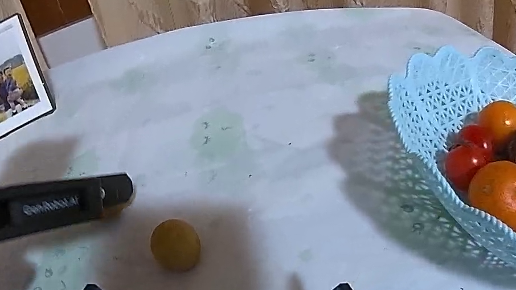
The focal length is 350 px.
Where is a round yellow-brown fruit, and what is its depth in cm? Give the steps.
Position in the image: (175, 245)
Opposite edges: (175, 219), (175, 271)
Size in pixels = 271 - 219 = 52 px
Physical size ~ 2.7 cm
Depth = focal length * physical size / size in pixels = 350 * 2.7 / 52 = 18.2 cm
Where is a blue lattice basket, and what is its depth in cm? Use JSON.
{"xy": [444, 88], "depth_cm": 20.0}
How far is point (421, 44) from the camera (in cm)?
33.7
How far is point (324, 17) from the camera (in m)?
0.425
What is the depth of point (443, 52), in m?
0.195
